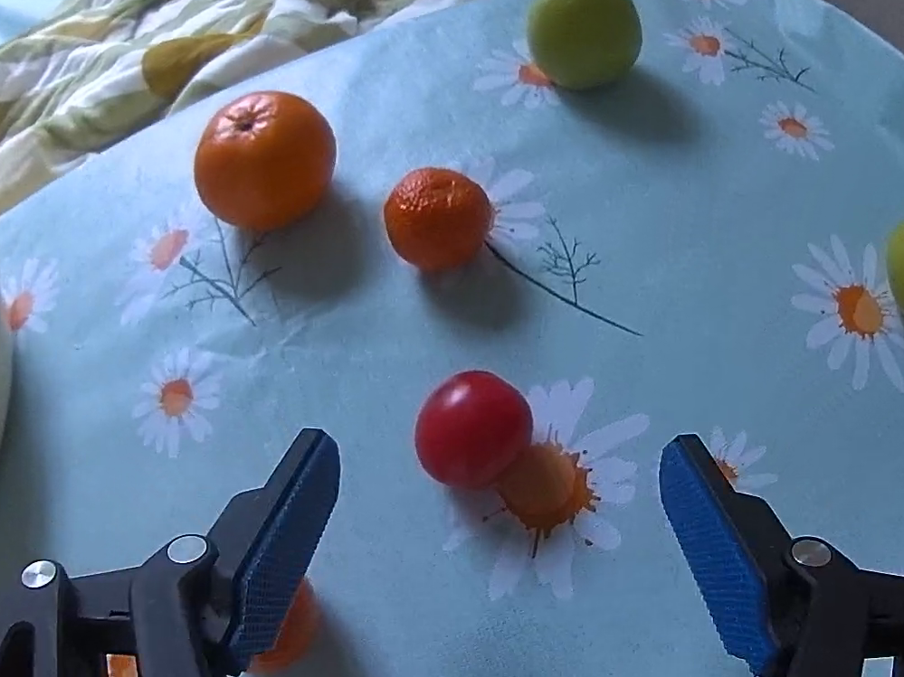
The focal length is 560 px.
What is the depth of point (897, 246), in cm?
16.4
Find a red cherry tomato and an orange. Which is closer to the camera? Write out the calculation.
Red cherry tomato: at (472, 426), depth ≈ 14.2 cm
Orange: at (267, 152), depth ≈ 18.3 cm
Comparison: 14.2 < 18.3
Answer: red cherry tomato
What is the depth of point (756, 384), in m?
0.169
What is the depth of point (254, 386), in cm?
17.7
